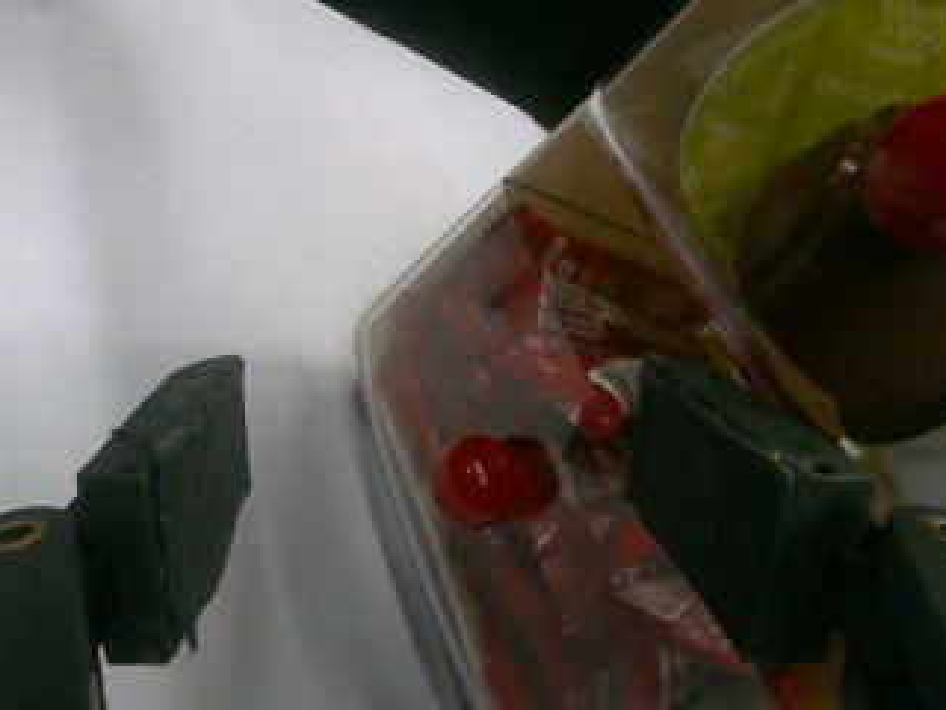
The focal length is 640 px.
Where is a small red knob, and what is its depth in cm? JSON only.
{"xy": [492, 477], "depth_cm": 11.8}
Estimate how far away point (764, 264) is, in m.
0.097
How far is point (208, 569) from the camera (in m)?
0.083
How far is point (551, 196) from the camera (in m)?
0.143
